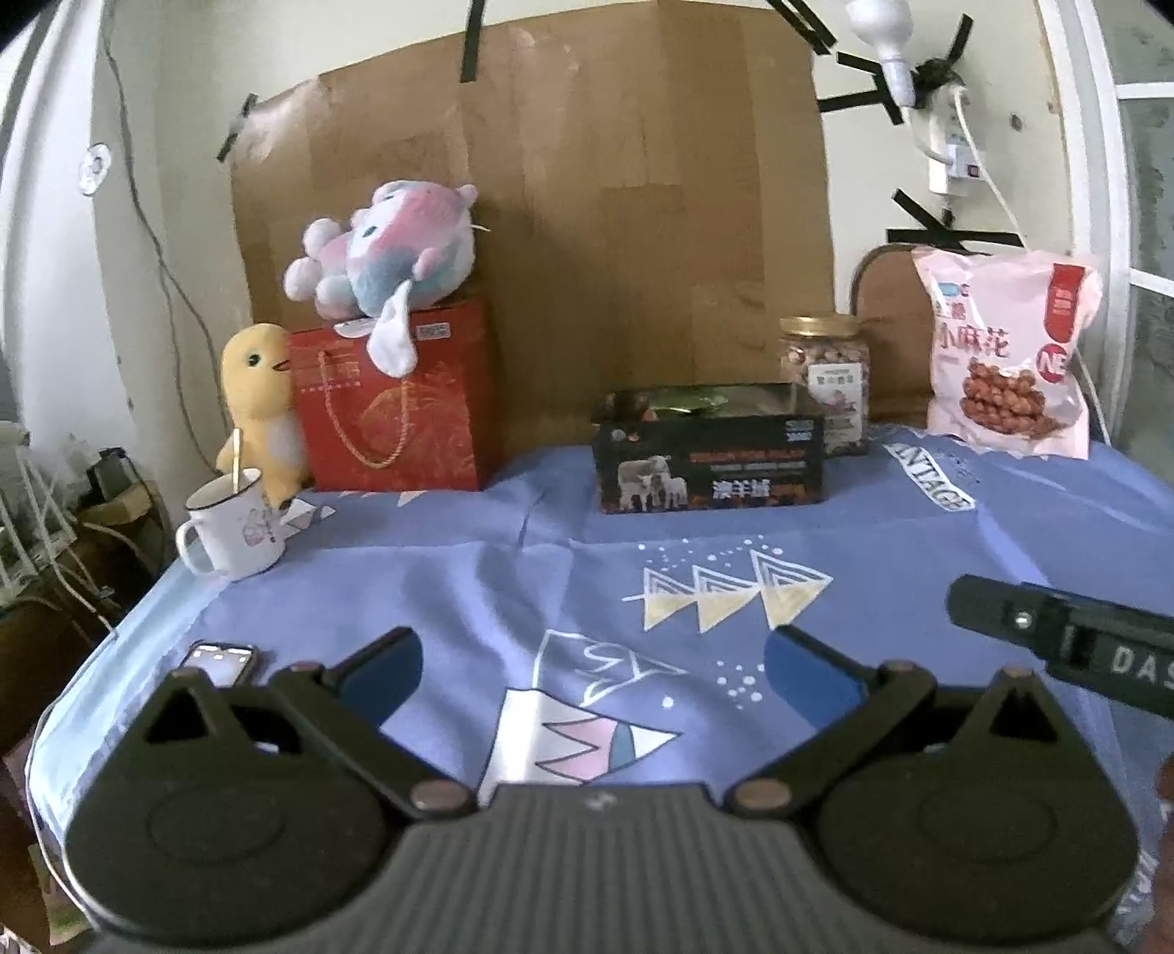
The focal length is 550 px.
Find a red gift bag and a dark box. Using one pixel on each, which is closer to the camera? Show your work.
Red gift bag: at (425, 428), depth: about 55.2 cm
Dark box: at (703, 445), depth: about 46.1 cm
Compare the depths: 46.1 < 55.2
Closer: dark box
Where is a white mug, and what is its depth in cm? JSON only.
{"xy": [238, 531], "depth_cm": 43.4}
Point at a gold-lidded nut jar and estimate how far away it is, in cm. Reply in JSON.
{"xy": [825, 352], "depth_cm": 53.3}
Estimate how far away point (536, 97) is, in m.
0.491
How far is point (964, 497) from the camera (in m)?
0.430
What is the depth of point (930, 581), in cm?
34.4
